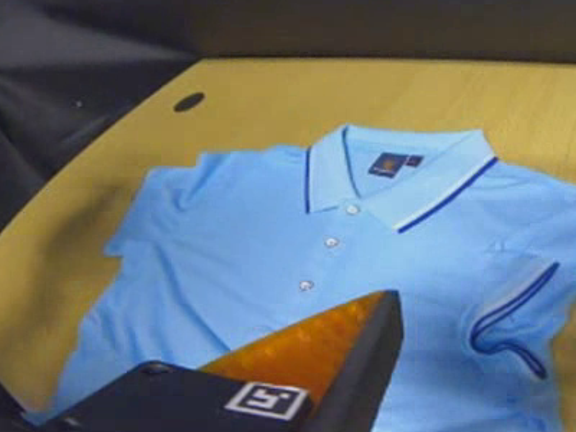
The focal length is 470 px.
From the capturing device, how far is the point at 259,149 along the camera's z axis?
54.0cm

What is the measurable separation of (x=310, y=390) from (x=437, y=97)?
0.439 meters

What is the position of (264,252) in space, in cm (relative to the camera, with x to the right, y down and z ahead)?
(-2.3, 3.7, 41.9)

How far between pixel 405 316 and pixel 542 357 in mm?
101

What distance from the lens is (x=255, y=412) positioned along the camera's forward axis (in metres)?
0.084

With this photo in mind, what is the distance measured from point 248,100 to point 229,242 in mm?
282

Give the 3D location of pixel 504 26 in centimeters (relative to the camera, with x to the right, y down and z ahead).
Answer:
(21.2, -21.9, 39.1)

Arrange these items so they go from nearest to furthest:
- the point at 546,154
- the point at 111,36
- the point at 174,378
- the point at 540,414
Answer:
1. the point at 174,378
2. the point at 540,414
3. the point at 546,154
4. the point at 111,36

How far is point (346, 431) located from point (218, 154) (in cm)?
49.2

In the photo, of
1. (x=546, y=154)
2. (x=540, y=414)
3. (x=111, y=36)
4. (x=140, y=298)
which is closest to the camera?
(x=540, y=414)

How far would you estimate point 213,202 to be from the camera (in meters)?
0.499

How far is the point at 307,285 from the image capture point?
375 mm

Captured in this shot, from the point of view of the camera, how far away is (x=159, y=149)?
2.164 ft

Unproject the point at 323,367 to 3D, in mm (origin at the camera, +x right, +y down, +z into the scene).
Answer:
(5, 42, 110)

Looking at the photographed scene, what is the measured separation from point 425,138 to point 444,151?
0.105ft

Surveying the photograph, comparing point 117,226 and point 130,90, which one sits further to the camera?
point 130,90

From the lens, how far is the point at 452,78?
0.471m

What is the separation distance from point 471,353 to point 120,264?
1.248ft

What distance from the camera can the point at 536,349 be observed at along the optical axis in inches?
9.56

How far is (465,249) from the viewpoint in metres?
0.320

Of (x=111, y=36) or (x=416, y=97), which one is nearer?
(x=416, y=97)

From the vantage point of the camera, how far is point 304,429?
8.2cm

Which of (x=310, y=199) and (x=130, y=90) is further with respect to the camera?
(x=130, y=90)
